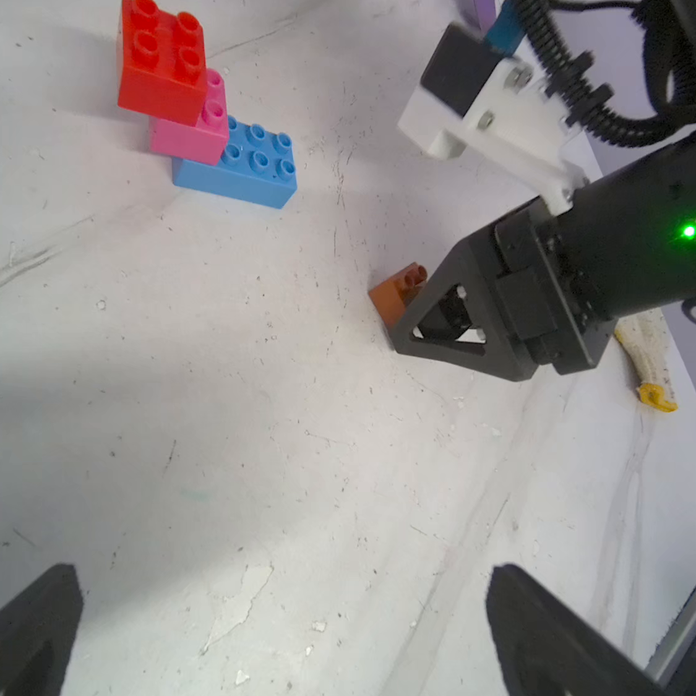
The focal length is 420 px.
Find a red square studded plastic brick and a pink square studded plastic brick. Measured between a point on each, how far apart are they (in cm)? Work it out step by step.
Red square studded plastic brick: at (161, 42), depth: about 16.1 cm
Pink square studded plastic brick: at (198, 143), depth: about 18.8 cm
Gap in the image plane: about 2.5 cm
Depth gap = 18.8 - 16.1 = 2.7 cm
Straight-line distance = sqrt(gap in the image plane^2 + depth gap^2) = sqrt(2.5^2 + 2.7^2) = 3.7 cm
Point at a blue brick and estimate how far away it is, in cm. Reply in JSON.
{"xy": [252, 176], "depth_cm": 21.5}
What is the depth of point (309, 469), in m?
0.208
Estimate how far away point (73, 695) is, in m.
0.140
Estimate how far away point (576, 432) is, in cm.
34.0
